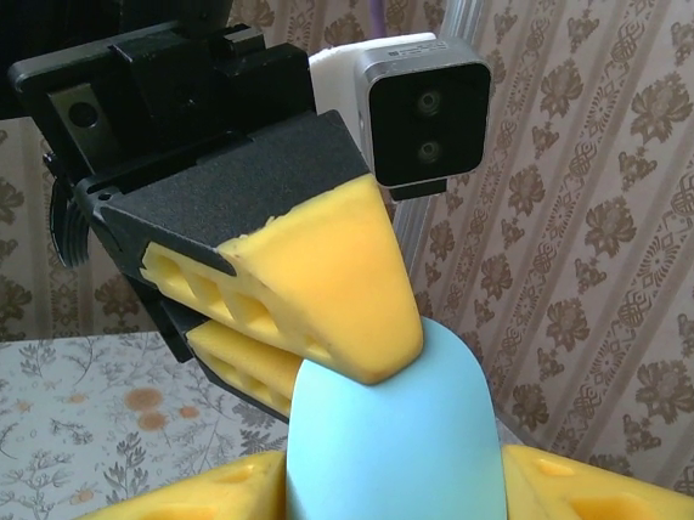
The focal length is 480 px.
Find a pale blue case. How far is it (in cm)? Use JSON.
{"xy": [396, 486], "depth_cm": 7.8}
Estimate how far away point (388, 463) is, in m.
0.080
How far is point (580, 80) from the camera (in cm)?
59.4
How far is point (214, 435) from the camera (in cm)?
51.9
